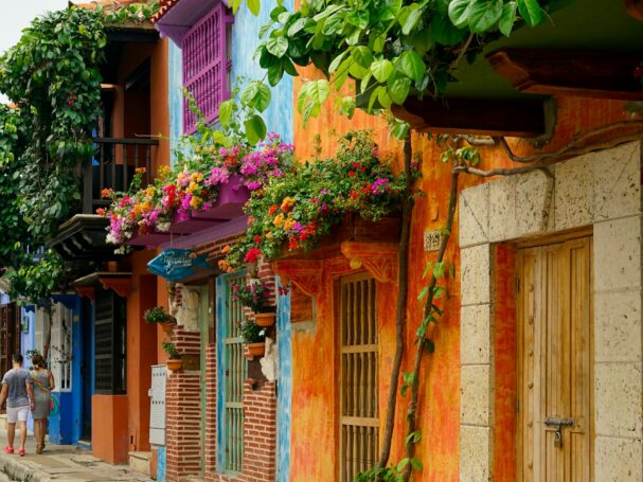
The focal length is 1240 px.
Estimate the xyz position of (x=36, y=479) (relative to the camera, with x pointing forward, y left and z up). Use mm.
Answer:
(16648, 3802, -3180)

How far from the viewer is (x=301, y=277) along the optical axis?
1129 cm

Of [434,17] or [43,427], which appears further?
[43,427]

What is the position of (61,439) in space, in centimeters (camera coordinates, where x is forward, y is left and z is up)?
(2248, 468, -357)

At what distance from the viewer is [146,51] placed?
18.3 meters

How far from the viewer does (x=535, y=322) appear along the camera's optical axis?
8.12 m

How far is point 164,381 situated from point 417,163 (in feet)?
24.4

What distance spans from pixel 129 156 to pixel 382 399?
9557mm

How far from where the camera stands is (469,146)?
29.0 ft

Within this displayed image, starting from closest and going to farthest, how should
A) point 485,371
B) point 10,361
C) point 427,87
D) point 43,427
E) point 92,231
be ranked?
point 427,87, point 485,371, point 92,231, point 43,427, point 10,361

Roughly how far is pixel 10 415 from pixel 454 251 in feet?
42.8

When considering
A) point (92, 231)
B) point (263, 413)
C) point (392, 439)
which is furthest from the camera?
point (92, 231)

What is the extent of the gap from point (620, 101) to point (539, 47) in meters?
0.90

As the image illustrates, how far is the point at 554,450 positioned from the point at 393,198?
8.77ft

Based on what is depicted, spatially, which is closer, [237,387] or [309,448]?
[309,448]

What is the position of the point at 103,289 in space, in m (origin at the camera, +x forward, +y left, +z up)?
(19.91, 3.49, -0.78)

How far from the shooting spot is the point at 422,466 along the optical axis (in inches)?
370

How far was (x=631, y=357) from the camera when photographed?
6.79 metres

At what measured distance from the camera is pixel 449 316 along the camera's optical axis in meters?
9.06

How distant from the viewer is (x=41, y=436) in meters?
20.3

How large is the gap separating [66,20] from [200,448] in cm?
620

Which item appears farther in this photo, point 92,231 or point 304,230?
point 92,231

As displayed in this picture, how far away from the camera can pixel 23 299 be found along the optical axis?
72.9 feet
